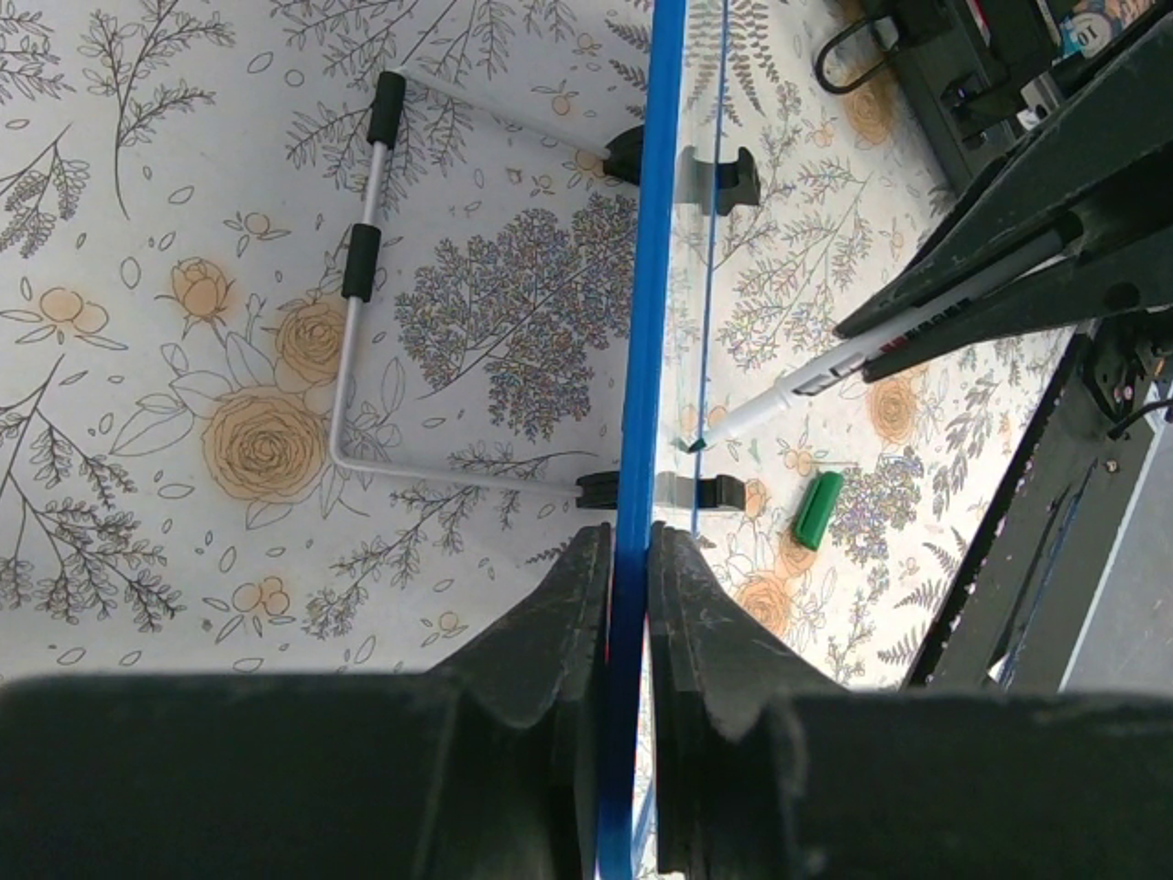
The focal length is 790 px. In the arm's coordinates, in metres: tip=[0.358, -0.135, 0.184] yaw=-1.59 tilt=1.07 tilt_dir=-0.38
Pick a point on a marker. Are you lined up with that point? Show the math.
Marker: at (825, 371)
Spot straight below the gripper: (394, 531)
Error right in the picture ≈ 0.096 m
Error up in the picture ≈ 0.050 m
Picture right, in the arm's axes = (cos(yaw), sin(yaw)) = (cos(-1.59), sin(-1.59)) = (-0.019, -1.000)
Picture up, in the arm's axes = (-sin(yaw), cos(yaw)) = (1.000, -0.019)
Move = error right × picture right + error up × picture up = 0.096 × (-0.019, -1.000) + 0.050 × (1.000, -0.019) = (0.048, -0.097) m
New position = tip + move = (0.358, -0.135) + (0.048, -0.097) = (0.406, -0.232) m
Length of the move = √(0.048² + (-0.097)²) = 0.108 m
Lined up (within 0.02 m)? 0.108 ≥ 0.02, so no
